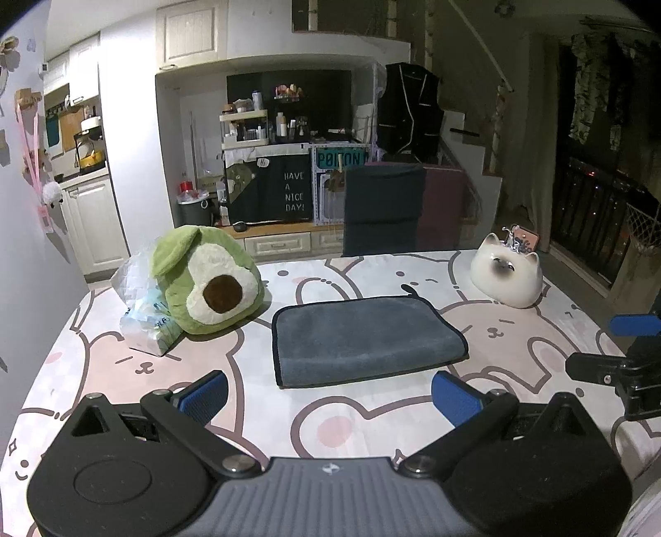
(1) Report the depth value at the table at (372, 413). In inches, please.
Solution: 15.3 in
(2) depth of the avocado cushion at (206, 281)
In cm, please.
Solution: 47.6 cm
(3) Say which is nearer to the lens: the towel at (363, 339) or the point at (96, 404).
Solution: The point at (96, 404)
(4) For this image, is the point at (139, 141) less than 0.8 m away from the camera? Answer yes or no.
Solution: No
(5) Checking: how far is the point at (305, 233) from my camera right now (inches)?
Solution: 86.8 in
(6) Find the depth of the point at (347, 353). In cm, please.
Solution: 45.9 cm
